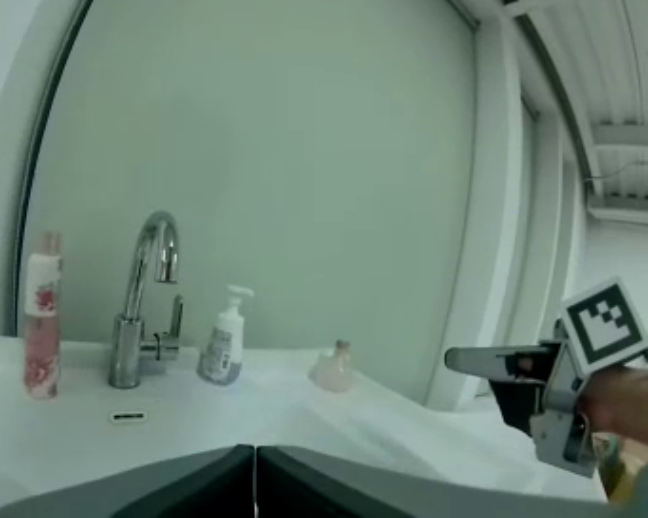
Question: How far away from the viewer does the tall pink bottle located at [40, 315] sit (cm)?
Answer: 22.5 cm.

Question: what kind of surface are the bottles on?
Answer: A glossy white sink top

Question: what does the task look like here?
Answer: Probably handling or arranging toiletries

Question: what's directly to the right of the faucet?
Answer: A pump bottle is just to the right of the faucet.

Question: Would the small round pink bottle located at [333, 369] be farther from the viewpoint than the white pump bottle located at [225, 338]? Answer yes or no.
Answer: Yes.

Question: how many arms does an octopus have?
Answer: An octopus has eight arms.

